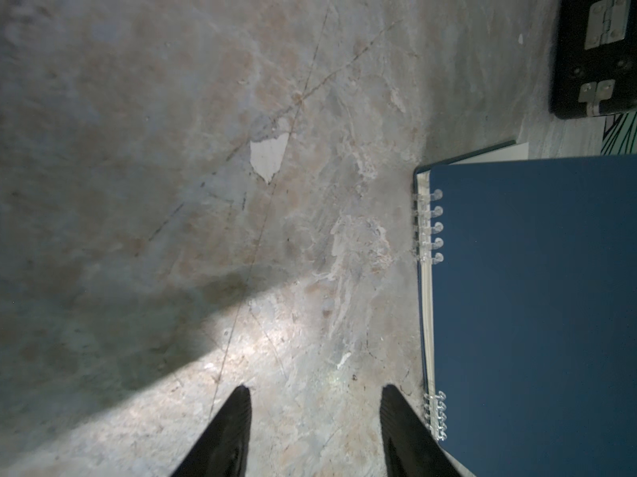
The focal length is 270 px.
Suppose the paper scrap at <266, 159> and the spiral binding at <428, 223> swapped positions. From the camera's view, which side of the paper scrap at <266, 159> would the spiral binding at <428, 223> sit on, left or right?

left

If the photo were cut vertically halfway between the paper scrap at <266, 159> and the spiral binding at <428, 223>, would the paper scrap at <266, 159> be on the right or left piece?

left

Were both items moved onto the same ray from the camera without changing their distances, which would be the occluded one, the paper scrap at <266, 159> or the spiral binding at <428, 223>?

the spiral binding

